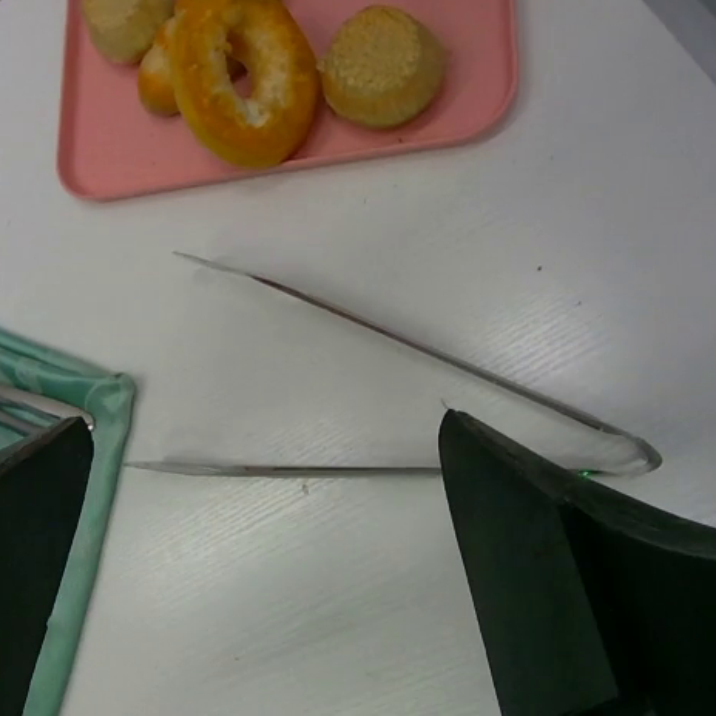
Q: From which side should air be blown at the pink tray located at [119, 151] to move it toward the photo's middle, left or right?
A: Left
Q: If the pink tray located at [119, 151] were pushed sideways toward the image's nearest edge, would it go left or right?
A: Left
